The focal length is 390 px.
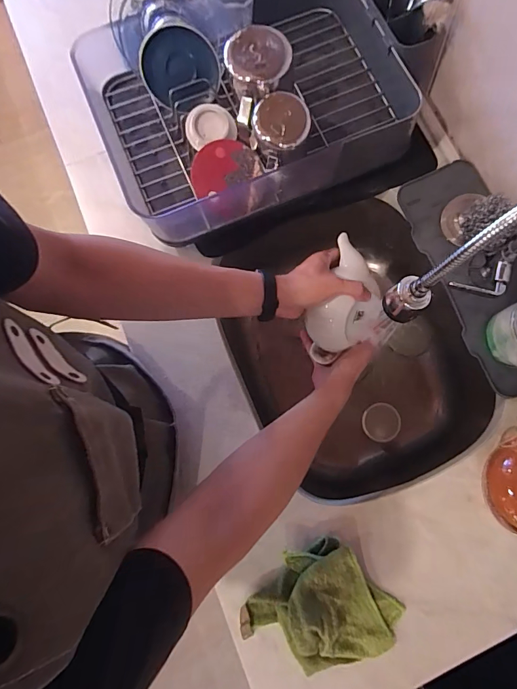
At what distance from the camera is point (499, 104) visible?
18.74 inches

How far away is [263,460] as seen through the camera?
1.368 ft

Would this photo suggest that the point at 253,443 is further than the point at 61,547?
Yes

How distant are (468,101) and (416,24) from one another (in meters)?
0.125

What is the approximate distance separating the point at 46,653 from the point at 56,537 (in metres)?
0.055

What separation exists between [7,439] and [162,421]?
0.817 ft

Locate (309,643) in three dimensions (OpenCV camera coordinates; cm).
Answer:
(6.6, 34.2, 44.5)

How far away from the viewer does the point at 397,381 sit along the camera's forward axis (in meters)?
0.737

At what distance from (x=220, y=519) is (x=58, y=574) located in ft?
0.488

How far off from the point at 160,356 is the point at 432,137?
557mm

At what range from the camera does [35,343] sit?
0.351m

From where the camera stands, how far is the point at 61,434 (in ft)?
0.922

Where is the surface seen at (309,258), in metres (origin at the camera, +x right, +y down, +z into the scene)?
(0.079, -0.119, 0.531)

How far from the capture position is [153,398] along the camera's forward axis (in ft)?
1.633

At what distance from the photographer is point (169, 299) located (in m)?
0.458

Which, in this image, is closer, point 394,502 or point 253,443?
point 253,443

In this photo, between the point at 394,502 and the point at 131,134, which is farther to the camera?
the point at 131,134

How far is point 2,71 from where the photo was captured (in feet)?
6.260

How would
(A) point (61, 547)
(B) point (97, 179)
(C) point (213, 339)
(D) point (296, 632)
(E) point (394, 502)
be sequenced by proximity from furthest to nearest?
(B) point (97, 179)
(C) point (213, 339)
(E) point (394, 502)
(D) point (296, 632)
(A) point (61, 547)

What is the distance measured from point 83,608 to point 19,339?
0.641ft

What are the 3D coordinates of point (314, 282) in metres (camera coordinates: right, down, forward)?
(0.081, -0.081, 0.499)

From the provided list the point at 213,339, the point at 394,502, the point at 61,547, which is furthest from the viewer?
the point at 213,339

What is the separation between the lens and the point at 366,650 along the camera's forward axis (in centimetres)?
46.5
